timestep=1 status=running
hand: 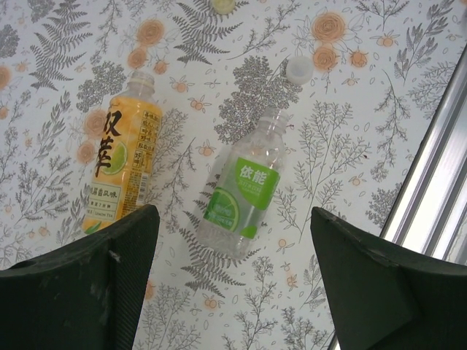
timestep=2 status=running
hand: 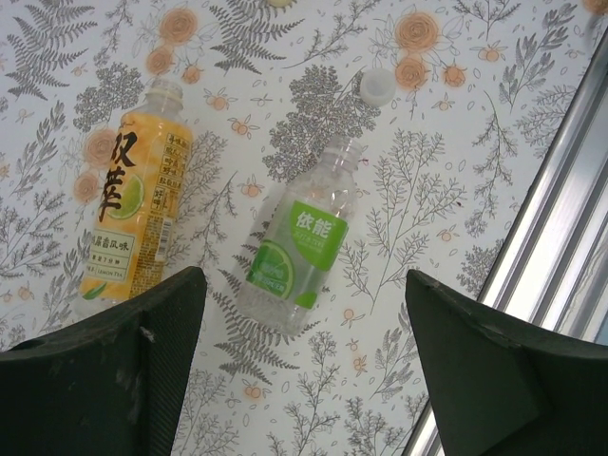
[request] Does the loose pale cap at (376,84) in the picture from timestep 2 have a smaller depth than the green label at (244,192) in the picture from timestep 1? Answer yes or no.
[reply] No
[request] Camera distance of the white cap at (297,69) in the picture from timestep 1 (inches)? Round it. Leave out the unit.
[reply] 14
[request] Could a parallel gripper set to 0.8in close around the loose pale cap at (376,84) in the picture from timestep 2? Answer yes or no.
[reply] No
